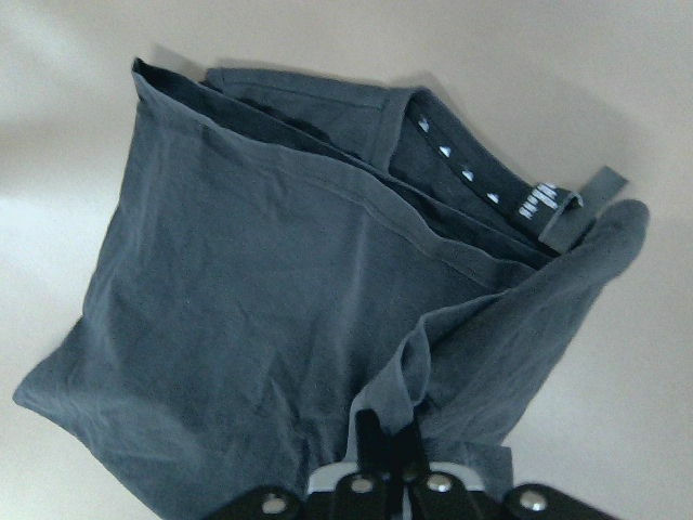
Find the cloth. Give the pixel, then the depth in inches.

<270, 304>, 13.8 inches

